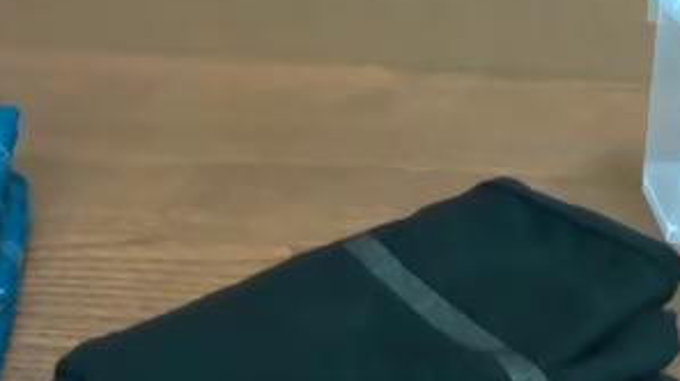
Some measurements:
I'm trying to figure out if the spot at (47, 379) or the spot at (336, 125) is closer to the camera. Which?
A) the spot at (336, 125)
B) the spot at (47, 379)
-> B
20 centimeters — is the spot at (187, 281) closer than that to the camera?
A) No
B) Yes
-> A
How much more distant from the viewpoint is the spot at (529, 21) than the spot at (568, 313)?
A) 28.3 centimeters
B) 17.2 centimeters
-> A
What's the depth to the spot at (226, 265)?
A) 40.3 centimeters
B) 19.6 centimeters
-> A
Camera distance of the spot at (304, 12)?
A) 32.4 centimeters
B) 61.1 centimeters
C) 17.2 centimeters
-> B
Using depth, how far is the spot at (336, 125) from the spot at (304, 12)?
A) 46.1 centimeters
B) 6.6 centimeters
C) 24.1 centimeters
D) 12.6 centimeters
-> D
